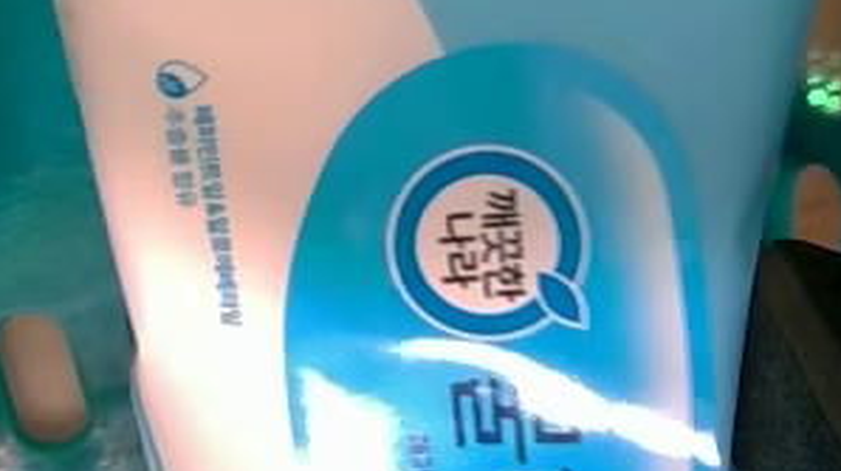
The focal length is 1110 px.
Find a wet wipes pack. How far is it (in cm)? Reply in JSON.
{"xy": [436, 32], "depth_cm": 10.6}
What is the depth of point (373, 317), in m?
0.11
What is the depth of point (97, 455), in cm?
16.9
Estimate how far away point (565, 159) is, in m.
0.11
